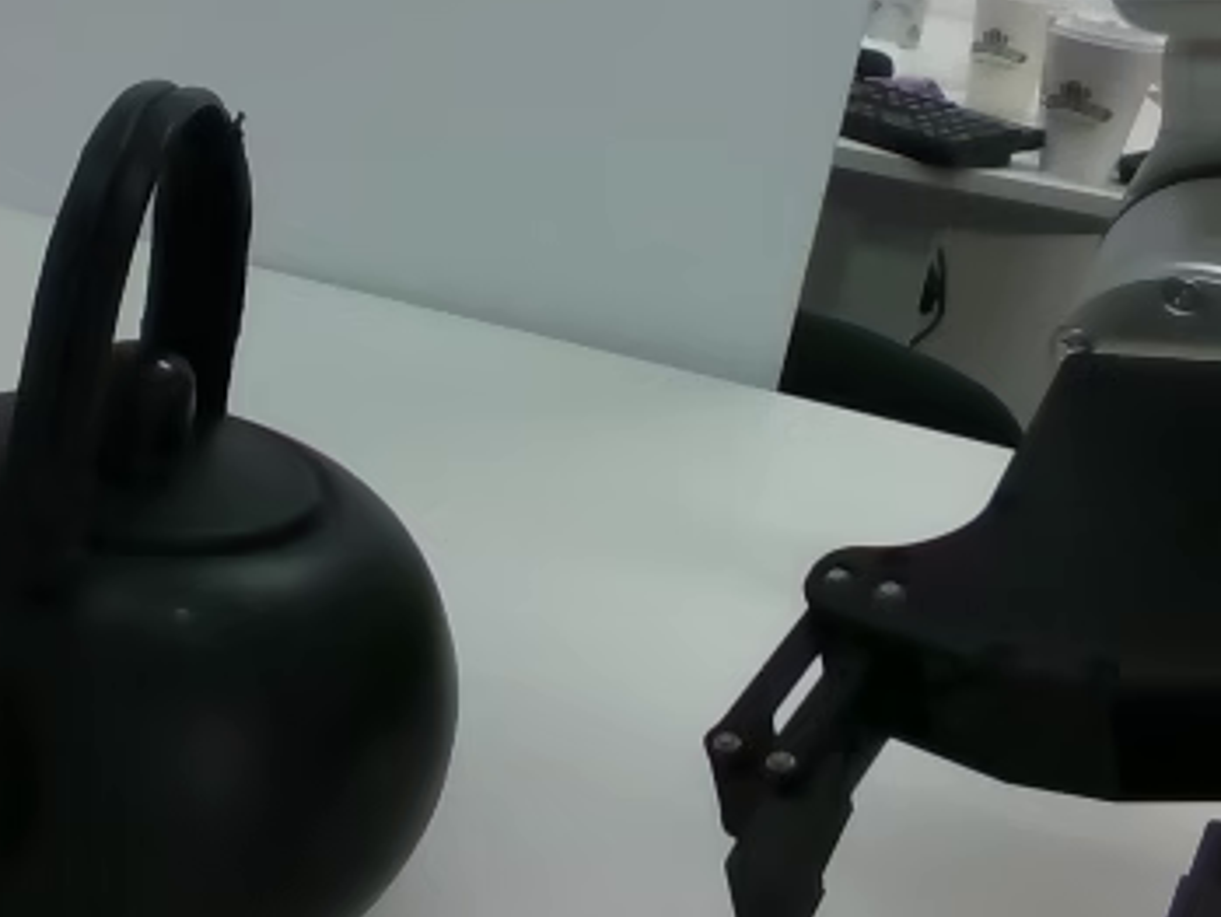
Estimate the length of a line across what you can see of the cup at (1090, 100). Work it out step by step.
True size ~ 7.2 cm
Edges: (1045, 89), (1133, 111)
Size in pixels = sqrt((1133 - 1045)**2 + (111 - 89)**2) = 91 px
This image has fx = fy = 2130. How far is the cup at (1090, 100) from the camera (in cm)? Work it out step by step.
Distance = focal length * true size / size in pixels = 2130 * 7.2 / 91 = 168.5 cm
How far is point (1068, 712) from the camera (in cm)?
33.5
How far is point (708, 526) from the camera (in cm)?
66.7
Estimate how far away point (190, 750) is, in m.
0.34
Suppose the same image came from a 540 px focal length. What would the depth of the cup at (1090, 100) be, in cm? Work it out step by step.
Distance = focal length * true size / size in pixels = 540 * 7.2 / 91 = 42.7 cm
